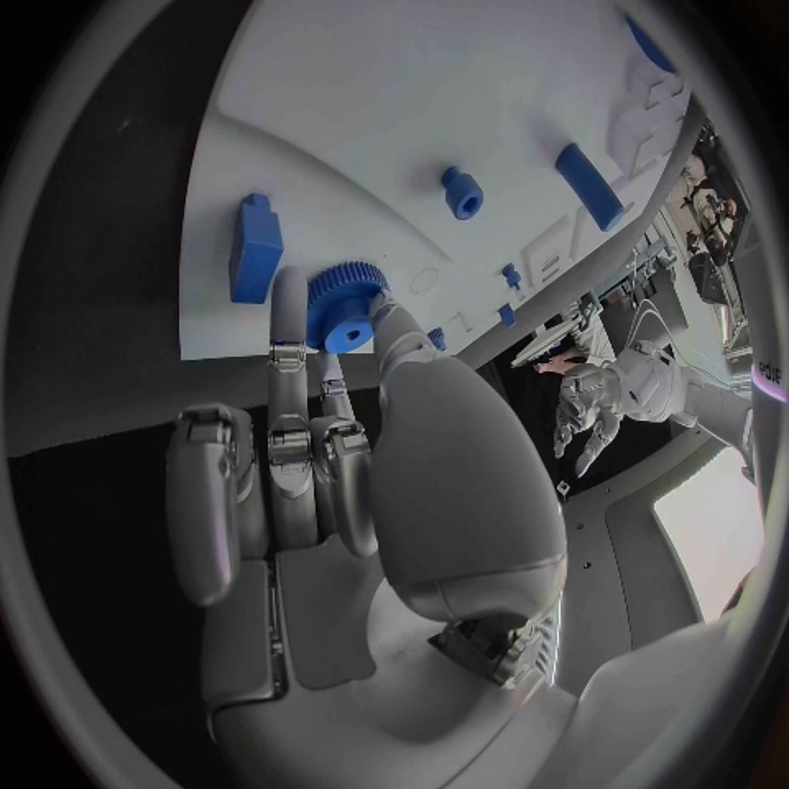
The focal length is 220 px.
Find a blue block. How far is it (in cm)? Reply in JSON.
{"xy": [253, 245], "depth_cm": 5.1}
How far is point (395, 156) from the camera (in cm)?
6.1
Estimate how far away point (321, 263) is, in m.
0.10
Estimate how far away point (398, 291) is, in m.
0.15
